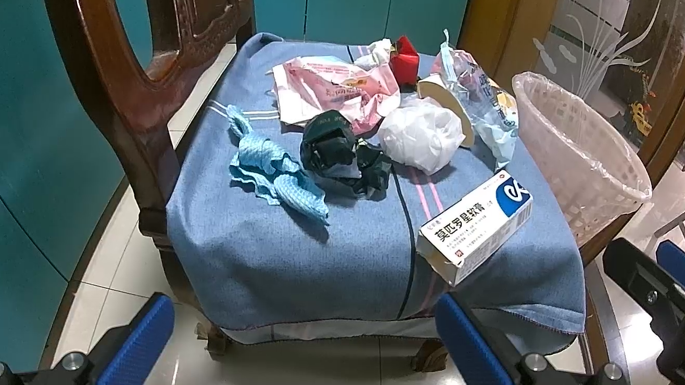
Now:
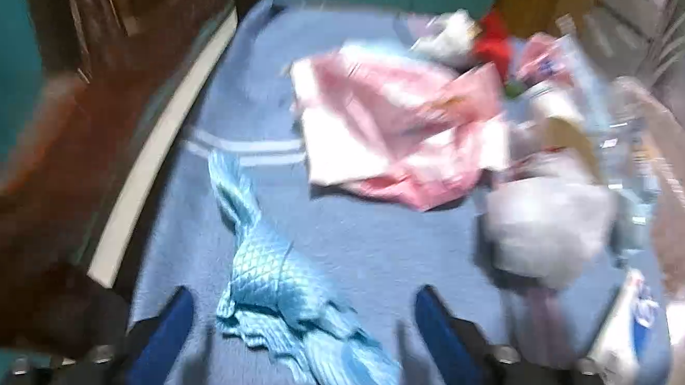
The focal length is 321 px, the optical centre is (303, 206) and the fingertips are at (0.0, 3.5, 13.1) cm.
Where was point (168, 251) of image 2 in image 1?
[202, 151]
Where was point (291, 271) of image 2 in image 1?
[267, 144]
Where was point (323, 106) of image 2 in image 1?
[289, 88]
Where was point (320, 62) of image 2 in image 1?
[287, 64]
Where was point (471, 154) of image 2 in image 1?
[372, 106]
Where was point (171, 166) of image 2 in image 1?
[202, 115]
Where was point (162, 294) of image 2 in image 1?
[197, 169]
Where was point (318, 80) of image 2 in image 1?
[286, 74]
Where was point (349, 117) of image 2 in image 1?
[303, 92]
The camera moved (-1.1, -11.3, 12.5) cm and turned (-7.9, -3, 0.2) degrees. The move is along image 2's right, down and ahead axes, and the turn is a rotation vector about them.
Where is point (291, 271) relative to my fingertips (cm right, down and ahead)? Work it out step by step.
Same point in image 1: (267, 144)
Lens distortion: small
Without the rotation = (267, 144) rotated by (7.9, 3, -0.2) degrees = (283, 97)
Shift in y = 97 − 271 = -174 px
Pixels from centre = 97 − 206 = -109 px
Depth = (focal length × move down − pixels from centre × move ahead) / shift = (321 × (-11.3) − (-109) × 12.5) / (-174) = (-3627.3 − (-1362.5)) / (-174) = -2264.8 / (-174) = 13.0 cm
Right of the camera = (x − centre x) × depth / focal length = (291 − 303) × 13.0 / 321 = -0.5 cm
Down from the camera = (y − centre y) × depth / focal length = (271 − 206) × 13.0 / 321 = 2.6 cm
From the fingertips = (right, down, depth) − fingertips = (-0.5, 2.6, 13.0) − (0.0, 3.5, 13.1) = (-0.5, -0.9, -0.1) cm
If I closed now, would that point be between the fingertips? yes
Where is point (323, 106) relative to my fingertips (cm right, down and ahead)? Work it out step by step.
Same point in image 1: (289, 88)
Lens distortion: too large to triangulate
Depth ≈ 17.9 cm
Right of the camera ≈ 1.2 cm
Down from the camera ≈ -5.8 cm
From the fingertips = (right, down, depth) − fingertips = (1.2, -5.8, 17.9) − (0.0, 3.5, 13.1) = (1.2, -9.3, 4.8) cm
If I closed now, would that point be between the fingertips? no
